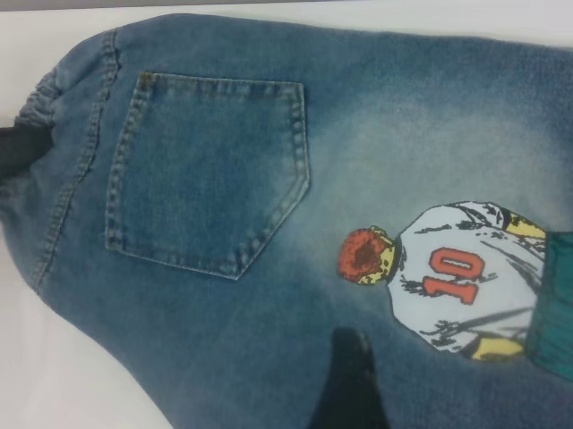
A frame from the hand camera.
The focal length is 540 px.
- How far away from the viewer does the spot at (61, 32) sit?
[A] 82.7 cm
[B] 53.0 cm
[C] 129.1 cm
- [B] 53.0 cm
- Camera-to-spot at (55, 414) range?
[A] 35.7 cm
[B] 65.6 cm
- [A] 35.7 cm
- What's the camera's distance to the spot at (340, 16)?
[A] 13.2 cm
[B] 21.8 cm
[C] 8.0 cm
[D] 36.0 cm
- [D] 36.0 cm
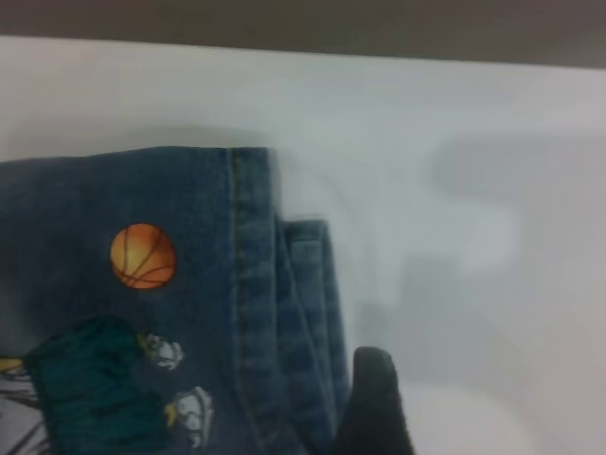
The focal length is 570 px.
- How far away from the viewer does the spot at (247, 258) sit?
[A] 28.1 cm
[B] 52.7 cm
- [A] 28.1 cm
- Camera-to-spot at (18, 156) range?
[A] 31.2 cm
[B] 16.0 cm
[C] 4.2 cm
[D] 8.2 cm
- [A] 31.2 cm
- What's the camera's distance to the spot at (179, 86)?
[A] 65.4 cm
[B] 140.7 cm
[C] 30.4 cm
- [C] 30.4 cm
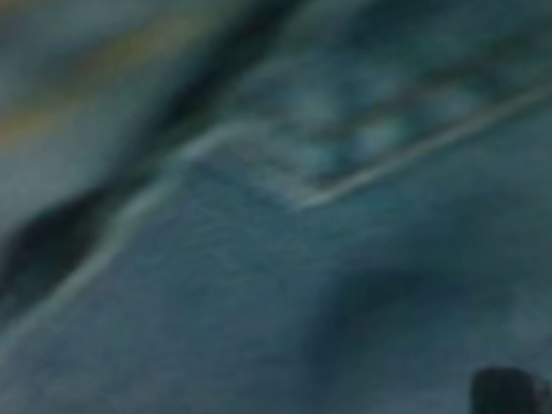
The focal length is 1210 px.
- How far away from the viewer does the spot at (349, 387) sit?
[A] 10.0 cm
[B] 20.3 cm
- [B] 20.3 cm
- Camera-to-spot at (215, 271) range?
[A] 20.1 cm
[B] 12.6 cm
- [A] 20.1 cm
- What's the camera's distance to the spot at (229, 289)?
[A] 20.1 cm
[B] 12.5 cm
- [A] 20.1 cm
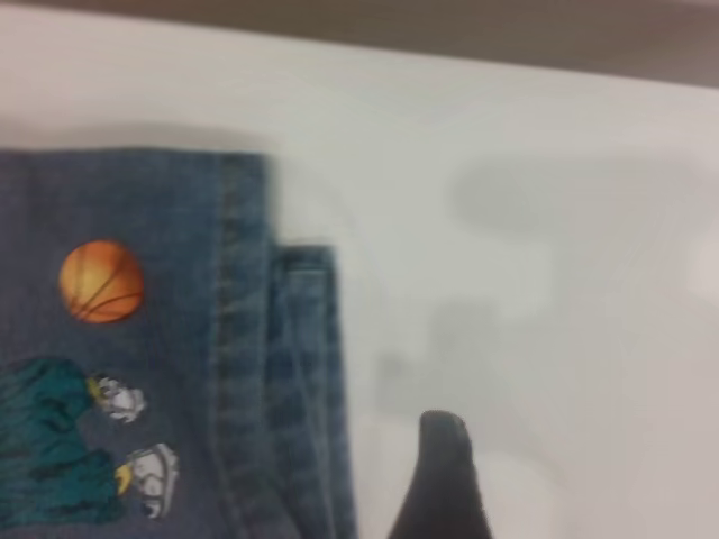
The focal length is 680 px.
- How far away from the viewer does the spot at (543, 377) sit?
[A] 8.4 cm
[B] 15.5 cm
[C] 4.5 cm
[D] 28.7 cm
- [D] 28.7 cm
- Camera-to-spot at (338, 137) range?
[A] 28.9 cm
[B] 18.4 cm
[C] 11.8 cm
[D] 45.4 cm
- [A] 28.9 cm
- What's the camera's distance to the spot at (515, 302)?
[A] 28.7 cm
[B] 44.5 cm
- [A] 28.7 cm
